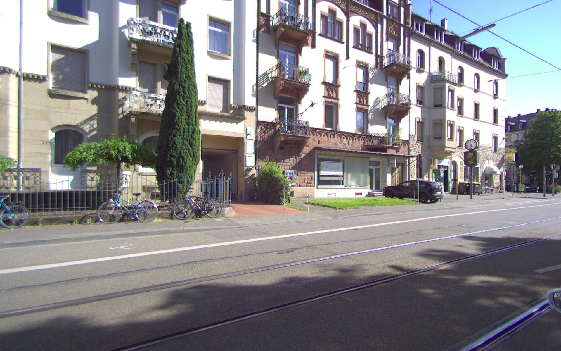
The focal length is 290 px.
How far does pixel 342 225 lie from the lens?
9565mm

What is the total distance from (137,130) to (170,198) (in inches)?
237

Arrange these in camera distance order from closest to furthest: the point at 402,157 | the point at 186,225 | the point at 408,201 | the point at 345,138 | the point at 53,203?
the point at 186,225 → the point at 53,203 → the point at 408,201 → the point at 345,138 → the point at 402,157

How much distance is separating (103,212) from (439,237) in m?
10.0

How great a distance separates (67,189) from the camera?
11.7 meters

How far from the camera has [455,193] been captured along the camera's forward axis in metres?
28.9

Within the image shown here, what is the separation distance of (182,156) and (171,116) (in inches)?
59.1

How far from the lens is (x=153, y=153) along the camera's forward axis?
1269 centimetres

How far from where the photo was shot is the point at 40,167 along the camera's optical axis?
43.0 ft

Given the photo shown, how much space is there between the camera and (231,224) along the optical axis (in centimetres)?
977

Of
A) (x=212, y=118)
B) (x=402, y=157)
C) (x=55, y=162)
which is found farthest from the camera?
(x=402, y=157)

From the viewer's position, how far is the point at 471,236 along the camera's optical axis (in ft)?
25.1

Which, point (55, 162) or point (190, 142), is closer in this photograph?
point (190, 142)

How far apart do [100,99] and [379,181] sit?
22.1 metres

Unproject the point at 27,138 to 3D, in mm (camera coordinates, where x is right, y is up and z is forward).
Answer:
(-11427, 1685, 12895)

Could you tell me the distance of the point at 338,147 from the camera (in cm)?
2151

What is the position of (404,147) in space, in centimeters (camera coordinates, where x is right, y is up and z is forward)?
(1156, 271, 2738)

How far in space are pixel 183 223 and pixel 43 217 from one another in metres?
3.90

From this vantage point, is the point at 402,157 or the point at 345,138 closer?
the point at 345,138

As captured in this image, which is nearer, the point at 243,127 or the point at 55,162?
the point at 55,162

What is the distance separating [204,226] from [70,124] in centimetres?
994

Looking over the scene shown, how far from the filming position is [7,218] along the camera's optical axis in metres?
7.98

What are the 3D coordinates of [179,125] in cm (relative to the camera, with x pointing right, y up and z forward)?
(-390, 190, 1085)
